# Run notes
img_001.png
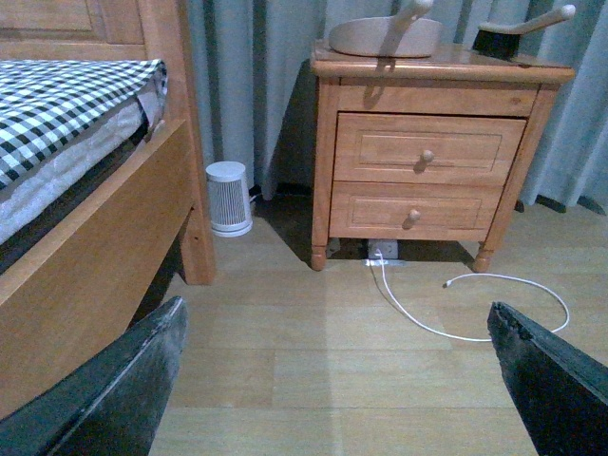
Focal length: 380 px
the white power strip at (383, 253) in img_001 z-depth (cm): 102
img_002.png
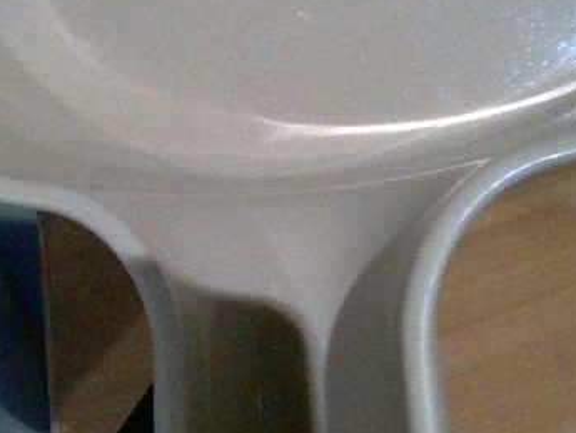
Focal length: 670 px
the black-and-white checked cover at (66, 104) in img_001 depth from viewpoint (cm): 39
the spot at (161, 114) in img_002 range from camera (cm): 14
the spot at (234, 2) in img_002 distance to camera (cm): 15
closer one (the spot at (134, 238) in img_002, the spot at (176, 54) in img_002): spot at (134, 238) in img_002
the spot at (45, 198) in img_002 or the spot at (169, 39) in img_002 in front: spot at (45, 198) in img_002
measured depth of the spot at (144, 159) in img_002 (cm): 14
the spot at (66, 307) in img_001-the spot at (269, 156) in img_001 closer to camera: spot at (66, 307) in img_001
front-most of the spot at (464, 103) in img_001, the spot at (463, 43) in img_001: spot at (464, 103) in img_001
